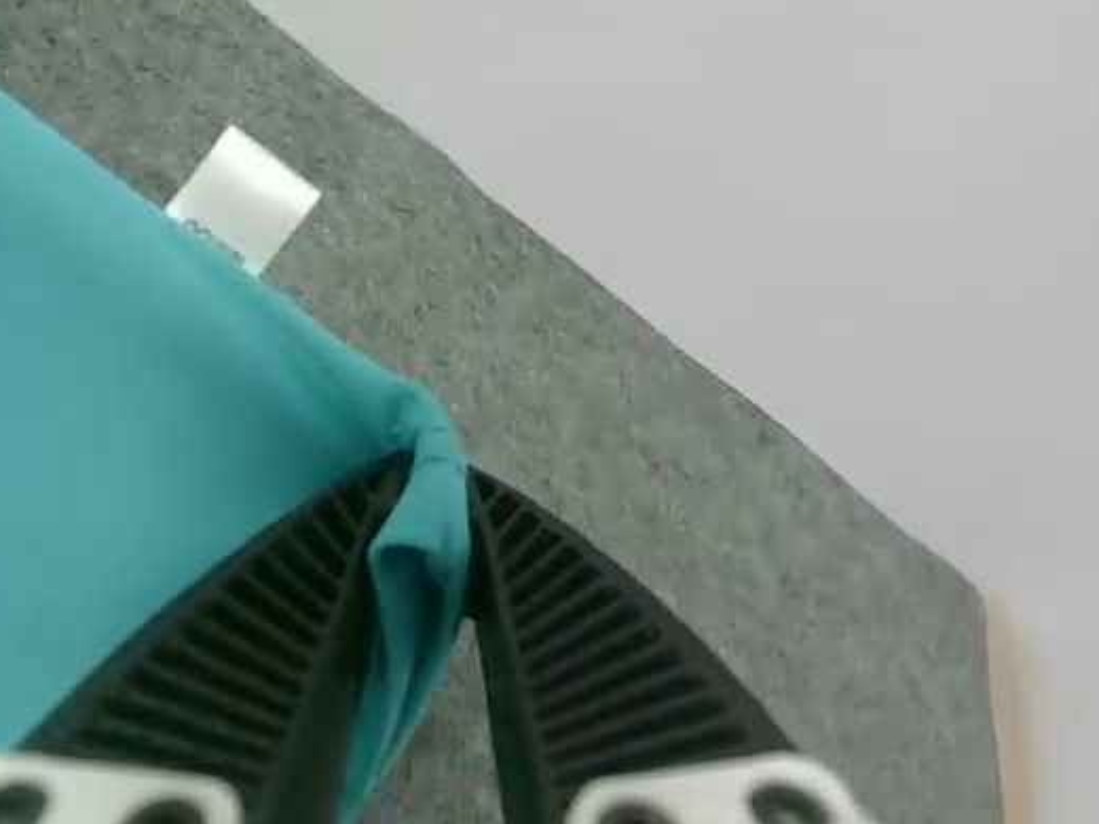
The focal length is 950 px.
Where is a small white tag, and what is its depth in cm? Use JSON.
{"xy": [244, 197], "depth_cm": 32.2}
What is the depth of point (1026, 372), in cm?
42.3
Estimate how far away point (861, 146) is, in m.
0.36
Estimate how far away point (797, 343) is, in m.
0.44
